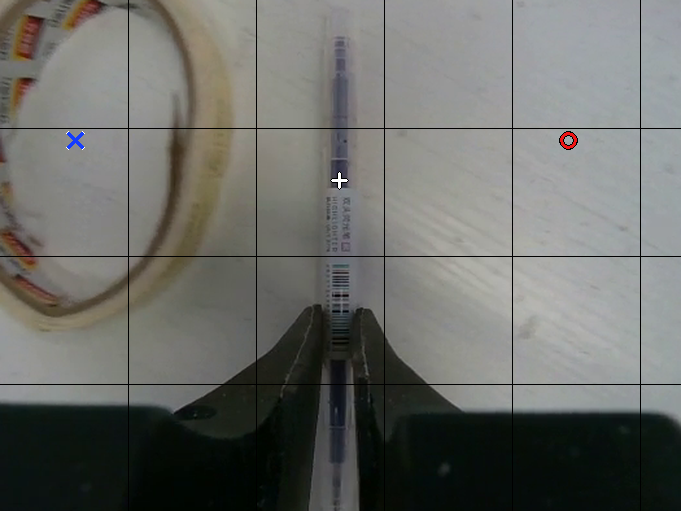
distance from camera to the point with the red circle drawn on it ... 14.8 cm
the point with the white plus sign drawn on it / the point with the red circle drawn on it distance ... 6.9 cm
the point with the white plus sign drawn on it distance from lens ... 15.0 cm
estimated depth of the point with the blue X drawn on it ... 15.4 cm
